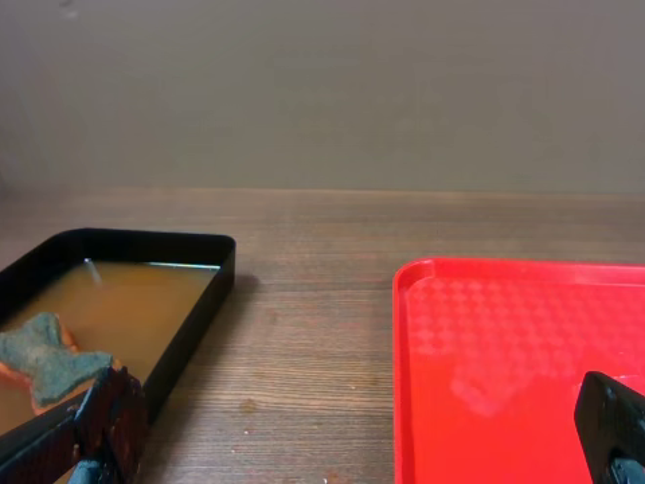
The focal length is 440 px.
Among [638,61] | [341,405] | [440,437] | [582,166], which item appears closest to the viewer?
[440,437]

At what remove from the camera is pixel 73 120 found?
0.615 m

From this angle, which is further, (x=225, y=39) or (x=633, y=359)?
(x=225, y=39)

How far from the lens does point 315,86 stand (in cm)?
55.2

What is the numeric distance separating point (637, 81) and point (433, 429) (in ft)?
1.631

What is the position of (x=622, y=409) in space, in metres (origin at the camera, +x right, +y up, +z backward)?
(0.054, -0.030, -0.074)

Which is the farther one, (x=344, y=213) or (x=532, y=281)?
(x=344, y=213)

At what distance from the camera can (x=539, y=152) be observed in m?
0.559

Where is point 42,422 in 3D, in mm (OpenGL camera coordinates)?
(-45, -29, -74)

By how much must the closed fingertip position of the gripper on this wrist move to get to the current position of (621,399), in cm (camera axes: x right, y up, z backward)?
(4.7, 0.5, 2.0)

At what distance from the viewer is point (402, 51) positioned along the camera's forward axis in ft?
1.695

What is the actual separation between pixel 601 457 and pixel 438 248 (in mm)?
400

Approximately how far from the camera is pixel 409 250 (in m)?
0.470

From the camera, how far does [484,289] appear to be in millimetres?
399

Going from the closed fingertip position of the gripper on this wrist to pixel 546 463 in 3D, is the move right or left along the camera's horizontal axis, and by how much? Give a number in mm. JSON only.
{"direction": "right", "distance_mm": 128}

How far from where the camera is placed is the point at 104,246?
457 millimetres

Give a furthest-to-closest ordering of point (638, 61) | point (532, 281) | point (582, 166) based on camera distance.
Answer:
point (582, 166) → point (638, 61) → point (532, 281)

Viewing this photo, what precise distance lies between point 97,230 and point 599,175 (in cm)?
61.8

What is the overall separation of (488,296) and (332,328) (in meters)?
0.148

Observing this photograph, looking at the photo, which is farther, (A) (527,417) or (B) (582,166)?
(B) (582,166)

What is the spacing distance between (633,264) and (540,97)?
231mm

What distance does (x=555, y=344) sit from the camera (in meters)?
0.333

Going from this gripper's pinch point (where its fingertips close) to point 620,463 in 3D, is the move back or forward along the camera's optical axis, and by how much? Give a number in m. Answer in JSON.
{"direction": "back", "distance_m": 0.018}

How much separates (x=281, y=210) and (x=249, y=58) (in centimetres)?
19.0

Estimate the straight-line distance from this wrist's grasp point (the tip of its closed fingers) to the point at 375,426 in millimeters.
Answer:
210

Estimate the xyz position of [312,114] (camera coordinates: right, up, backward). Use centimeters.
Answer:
(-1.2, 16.5, -57.1)

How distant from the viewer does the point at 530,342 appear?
1.109ft
